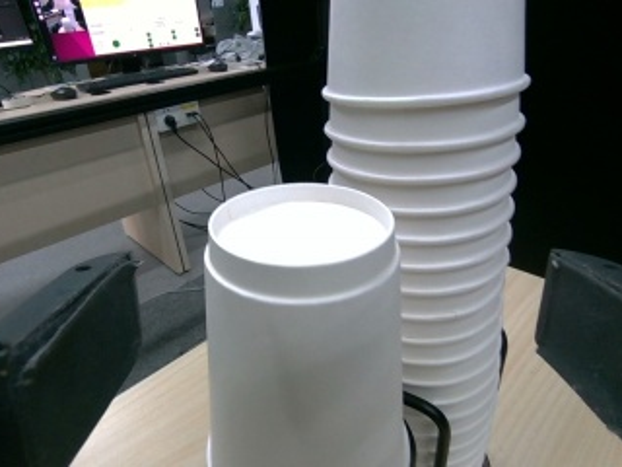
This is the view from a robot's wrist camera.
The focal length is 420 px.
[request] The top cup at <302, 322> closer than 2.3 inches to the lens?
[reply] no
[request] Say which is nearer to the lens: the point at <72, 205> or the point at <405, 111>. Answer in a sentence.
[reply] The nearer to the camera, of the point at <72, 205> and the point at <405, 111>, is the point at <405, 111>.
